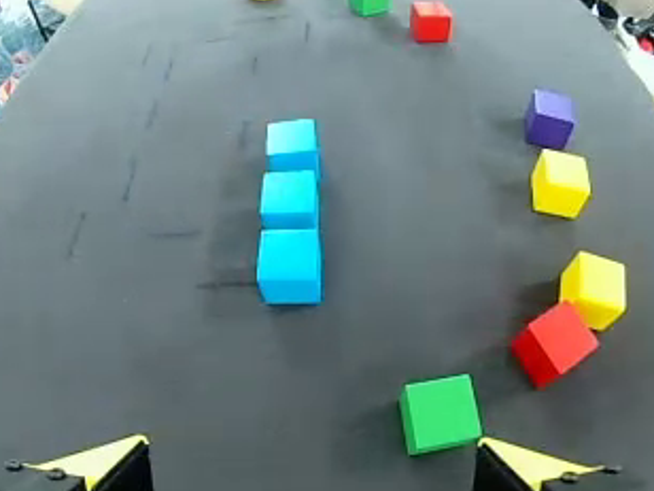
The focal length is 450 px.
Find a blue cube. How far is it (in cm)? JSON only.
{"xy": [287, 251], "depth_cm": 23.0}
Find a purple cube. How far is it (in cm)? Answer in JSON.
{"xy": [553, 111], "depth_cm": 26.5}
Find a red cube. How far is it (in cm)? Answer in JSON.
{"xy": [557, 341], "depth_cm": 19.3}
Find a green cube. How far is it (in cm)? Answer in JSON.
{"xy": [440, 409], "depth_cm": 18.6}
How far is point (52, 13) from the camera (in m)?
1.321
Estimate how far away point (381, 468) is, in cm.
20.3
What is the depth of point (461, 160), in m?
0.288
